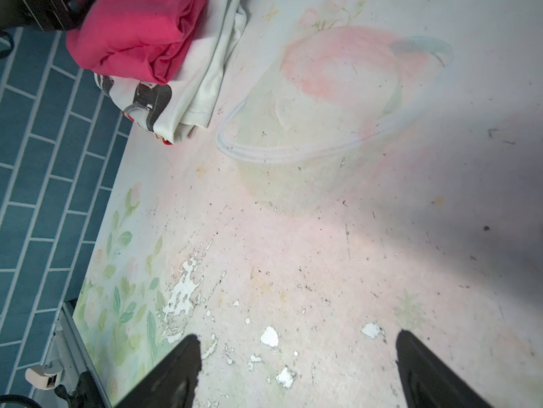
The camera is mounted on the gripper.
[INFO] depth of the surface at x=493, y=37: 15.7 centimeters.
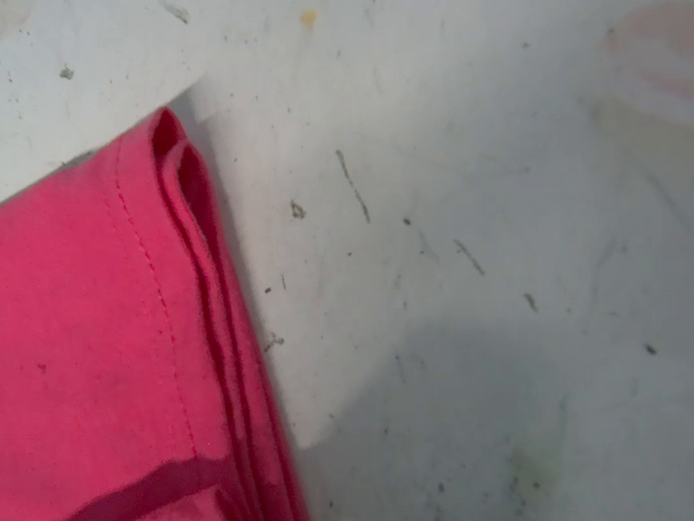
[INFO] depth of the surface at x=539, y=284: 10.1 centimeters.
